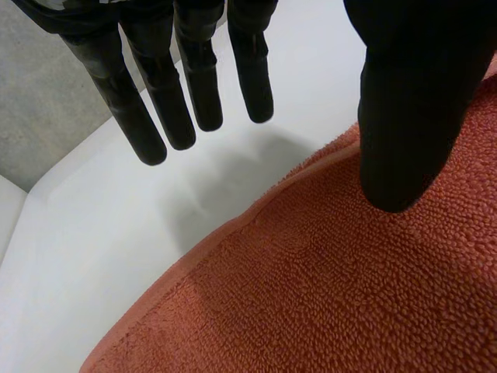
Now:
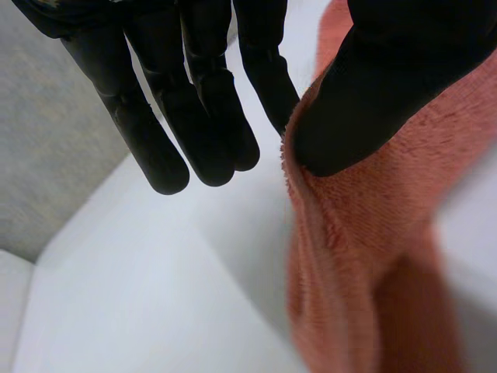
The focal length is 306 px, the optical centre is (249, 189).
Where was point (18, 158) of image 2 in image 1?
[22, 70]
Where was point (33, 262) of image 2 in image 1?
[27, 191]
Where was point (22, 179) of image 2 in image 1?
[25, 94]
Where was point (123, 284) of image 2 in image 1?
[137, 193]
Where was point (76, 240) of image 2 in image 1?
[79, 165]
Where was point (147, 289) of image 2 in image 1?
[170, 192]
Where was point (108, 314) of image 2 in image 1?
[117, 222]
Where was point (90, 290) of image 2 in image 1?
[94, 203]
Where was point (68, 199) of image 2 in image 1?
[73, 127]
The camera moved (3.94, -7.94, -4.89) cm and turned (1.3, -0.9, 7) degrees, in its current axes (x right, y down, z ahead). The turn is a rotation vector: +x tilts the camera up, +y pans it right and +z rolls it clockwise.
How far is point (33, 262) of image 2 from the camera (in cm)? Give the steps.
Same point in image 1: (27, 191)
Lens distortion: small
Corrected for the turn = (27, 191) rotated by (-1.3, 0.9, -7) degrees = (36, 224)
Shift in y = 224 - 262 = -38 px
Pixels from centre = 224 - 189 = 35 px
Depth = (focal length * move down - pixels from centre * move ahead) / shift = (306 * (-7.94) - 35 * (-4.89)) / (-38) = (-2429.64 - (-171.15)) / (-38) = -2258.49 / (-38) = 59.4 cm
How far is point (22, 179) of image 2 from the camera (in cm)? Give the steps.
Same point in image 1: (25, 94)
Lens distortion: small
Corrected for the turn = (25, 94) rotated by (-1.3, 0.9, -7) degrees = (24, 130)
Shift in y = 130 - 179 = -49 px
Pixels from centre = 130 - 189 = -59 px
Depth = (focal length * move down - pixels from centre * move ahead) / shift = (306 * (-7.94) - (-59) * (-4.89)) / (-49) = (-2429.64 - 288.51) / (-49) = -2718.15 / (-49) = 55.5 cm
